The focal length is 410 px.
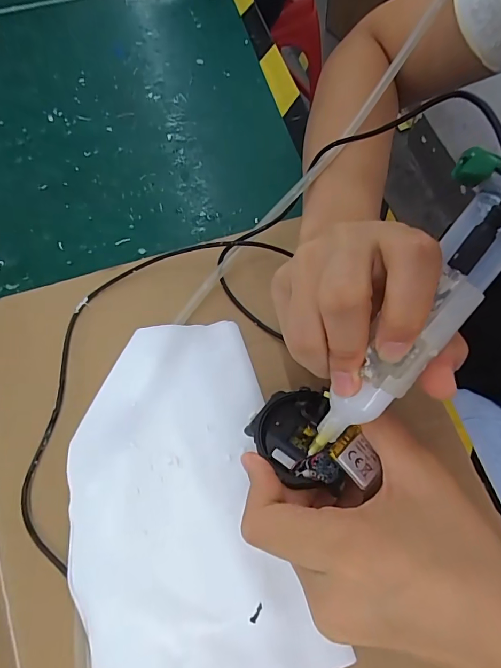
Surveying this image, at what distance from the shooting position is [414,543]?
155mm

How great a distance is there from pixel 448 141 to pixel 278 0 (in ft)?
1.859

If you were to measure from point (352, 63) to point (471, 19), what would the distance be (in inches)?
3.52

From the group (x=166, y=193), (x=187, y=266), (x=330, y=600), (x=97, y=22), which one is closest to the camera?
(x=330, y=600)

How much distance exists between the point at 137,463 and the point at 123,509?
23 mm

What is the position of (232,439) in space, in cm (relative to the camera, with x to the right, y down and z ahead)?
(-1.0, 5.8, 23.5)

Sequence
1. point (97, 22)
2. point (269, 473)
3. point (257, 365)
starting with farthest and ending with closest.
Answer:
point (97, 22) → point (257, 365) → point (269, 473)

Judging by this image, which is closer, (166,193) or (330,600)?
(330,600)

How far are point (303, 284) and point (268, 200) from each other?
5.77 inches

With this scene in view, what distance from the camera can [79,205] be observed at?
0.318m

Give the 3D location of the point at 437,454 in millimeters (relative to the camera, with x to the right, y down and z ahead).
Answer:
(105, 66, 233)

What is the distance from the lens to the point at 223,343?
0.252 metres

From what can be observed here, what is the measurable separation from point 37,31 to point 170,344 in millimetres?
394

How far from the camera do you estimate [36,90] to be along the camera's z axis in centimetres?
37.4

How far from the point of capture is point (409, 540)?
0.507ft

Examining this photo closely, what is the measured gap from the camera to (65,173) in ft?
1.087

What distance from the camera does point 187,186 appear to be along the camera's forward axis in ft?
1.045

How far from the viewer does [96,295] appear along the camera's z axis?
279 mm

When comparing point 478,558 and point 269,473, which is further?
point 269,473

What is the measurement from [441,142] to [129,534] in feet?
3.970

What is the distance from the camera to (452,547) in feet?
0.519

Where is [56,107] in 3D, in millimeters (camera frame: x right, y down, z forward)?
(-171, -201, 360)

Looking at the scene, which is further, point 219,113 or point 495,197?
point 219,113
